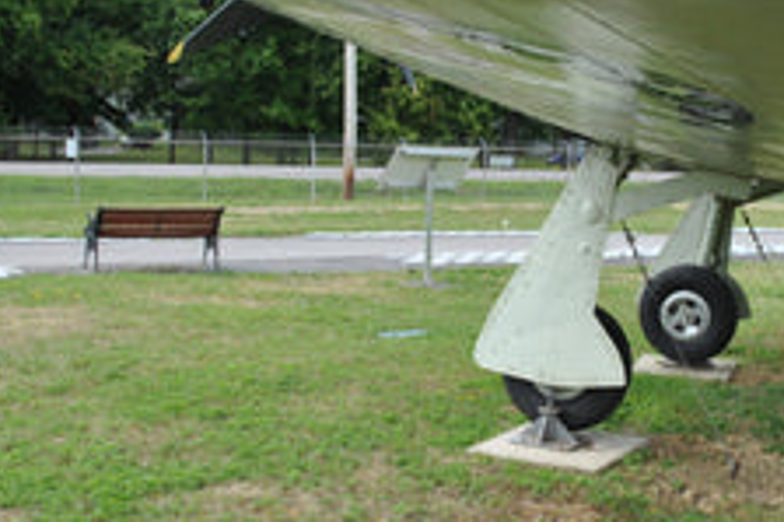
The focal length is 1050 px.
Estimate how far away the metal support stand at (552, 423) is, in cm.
525.4
